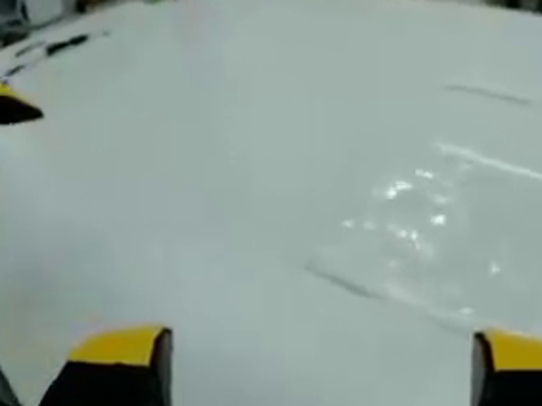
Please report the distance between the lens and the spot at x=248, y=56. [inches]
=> 27.3 inches.
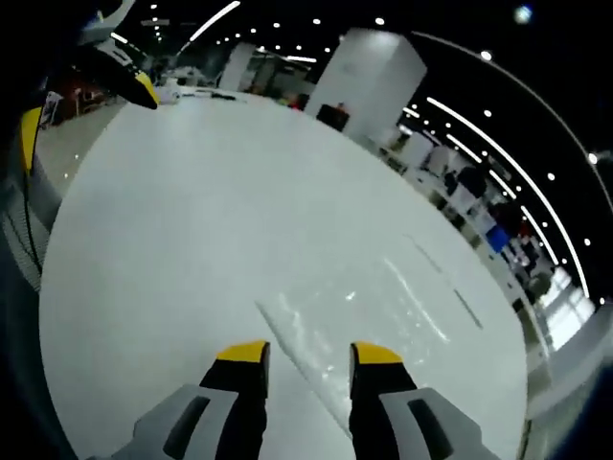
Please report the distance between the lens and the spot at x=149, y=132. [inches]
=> 10.8 inches.
